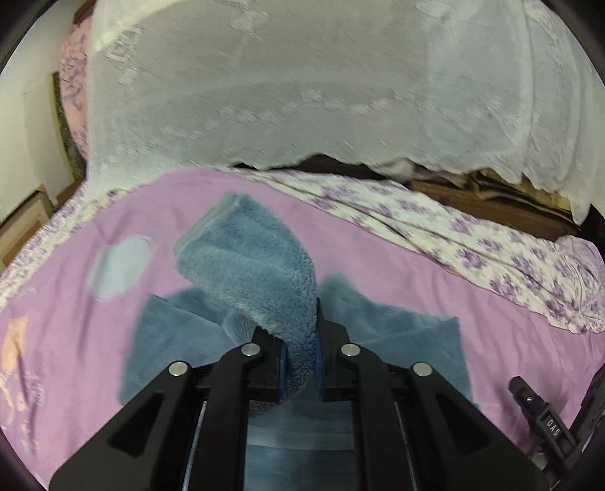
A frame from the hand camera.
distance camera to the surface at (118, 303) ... 275 mm.
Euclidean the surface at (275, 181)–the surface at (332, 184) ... 132 mm.
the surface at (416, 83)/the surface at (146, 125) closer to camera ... The surface at (416, 83).
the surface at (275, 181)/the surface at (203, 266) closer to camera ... The surface at (203, 266).
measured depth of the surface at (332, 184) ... 509 mm.
